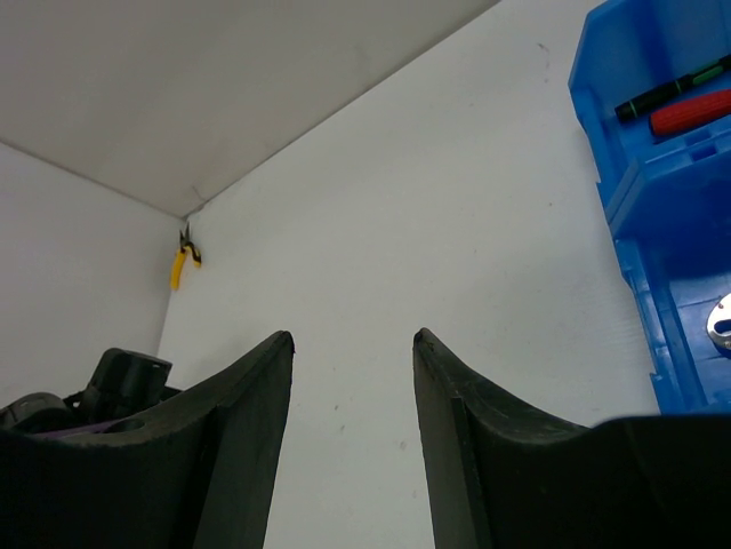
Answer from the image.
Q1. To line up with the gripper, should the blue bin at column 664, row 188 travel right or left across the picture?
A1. left

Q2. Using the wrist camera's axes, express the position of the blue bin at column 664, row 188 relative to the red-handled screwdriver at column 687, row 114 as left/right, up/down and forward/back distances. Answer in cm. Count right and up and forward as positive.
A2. (-7.3, -7.3, -8.3)

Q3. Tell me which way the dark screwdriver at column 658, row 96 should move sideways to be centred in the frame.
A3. left

